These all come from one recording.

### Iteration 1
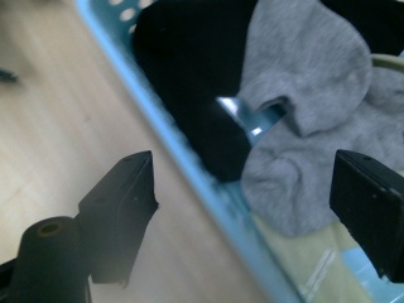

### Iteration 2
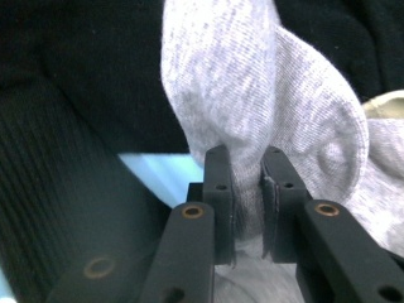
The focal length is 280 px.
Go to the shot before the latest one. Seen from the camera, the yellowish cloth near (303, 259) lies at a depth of seven inches.
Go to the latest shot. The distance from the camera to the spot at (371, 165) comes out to three inches.
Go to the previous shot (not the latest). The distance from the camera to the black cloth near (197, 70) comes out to nine inches.
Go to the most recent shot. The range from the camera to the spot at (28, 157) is four inches.
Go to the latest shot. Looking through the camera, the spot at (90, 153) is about five inches away.
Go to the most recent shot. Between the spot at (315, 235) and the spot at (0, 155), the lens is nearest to the spot at (315, 235).
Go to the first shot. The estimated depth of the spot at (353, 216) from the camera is three inches.
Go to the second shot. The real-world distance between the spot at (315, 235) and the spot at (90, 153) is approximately four inches.
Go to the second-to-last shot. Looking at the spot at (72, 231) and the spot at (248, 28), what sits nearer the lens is the spot at (72, 231).
